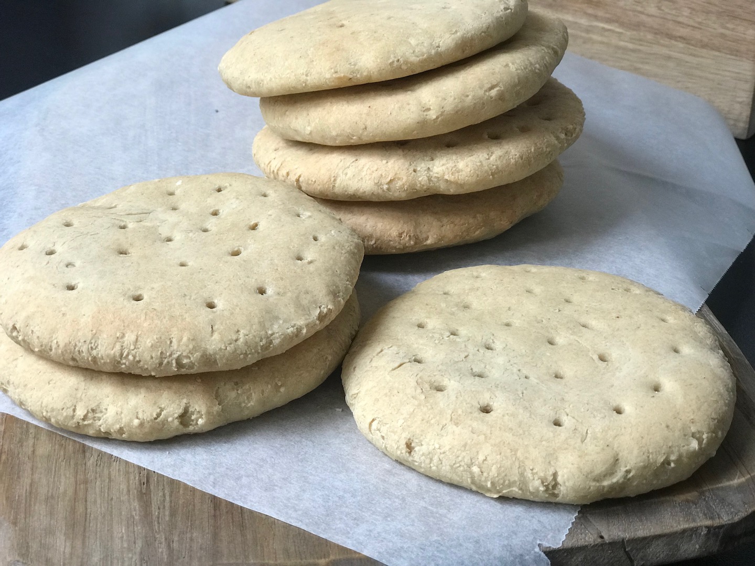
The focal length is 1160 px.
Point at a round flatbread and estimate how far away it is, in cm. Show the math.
Pixel: (541, 383)
Endpoints: (345, 368), (732, 399)
Span in the image = sqrt((732 - 345)^2 + (399 - 368)^2) = 388 px
Actual span ≈ 12.0 cm
Distance from the camera = focal length * actual span / span in the image = 1160 * 12.0 / 388 = 35.9 cm
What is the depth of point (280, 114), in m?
0.443
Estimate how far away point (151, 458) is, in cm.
35.8
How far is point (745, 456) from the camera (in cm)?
35.9
